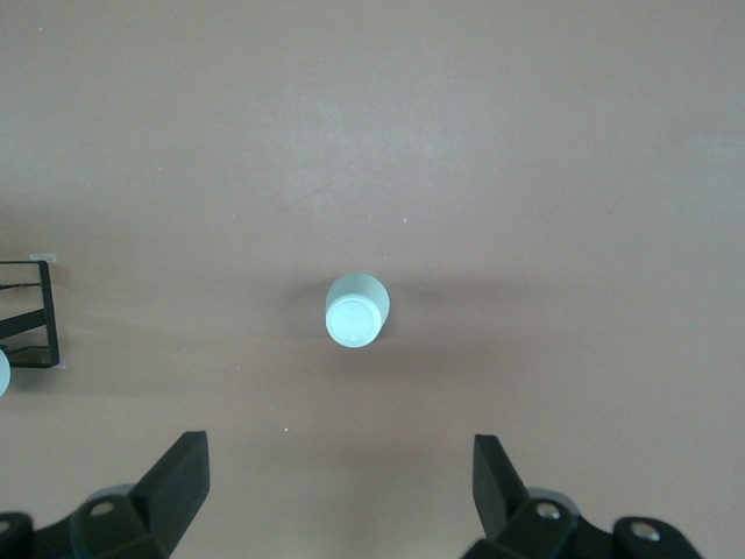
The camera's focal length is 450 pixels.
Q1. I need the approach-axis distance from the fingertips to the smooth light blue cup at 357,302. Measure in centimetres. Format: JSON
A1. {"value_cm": 28.3}

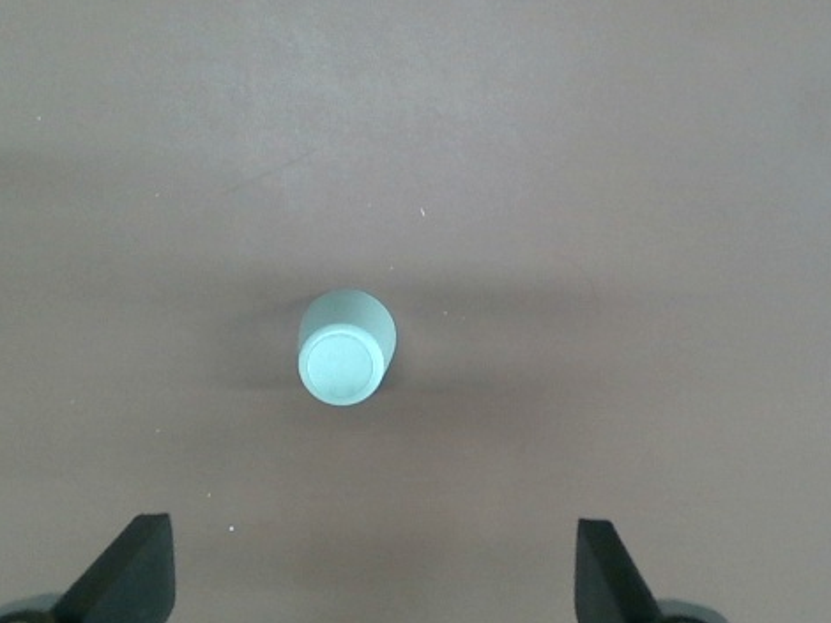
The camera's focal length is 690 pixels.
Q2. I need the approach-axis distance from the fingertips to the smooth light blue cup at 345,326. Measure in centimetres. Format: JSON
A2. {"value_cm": 28.5}

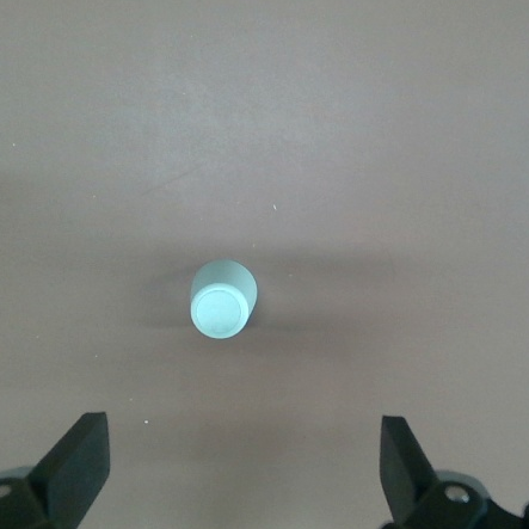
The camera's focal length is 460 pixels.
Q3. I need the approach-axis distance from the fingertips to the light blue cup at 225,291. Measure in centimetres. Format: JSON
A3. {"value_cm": 28.0}

